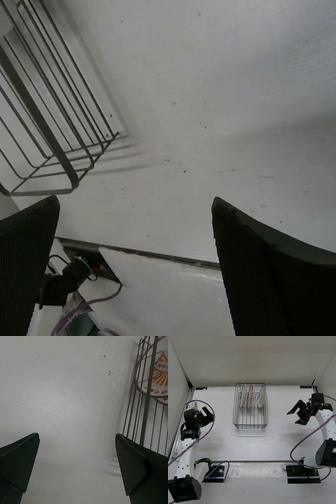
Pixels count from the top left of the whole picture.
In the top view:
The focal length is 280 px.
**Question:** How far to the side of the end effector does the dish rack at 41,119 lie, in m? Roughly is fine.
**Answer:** left by 0.09 m

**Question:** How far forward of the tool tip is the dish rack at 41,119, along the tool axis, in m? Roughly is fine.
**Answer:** 0.12 m

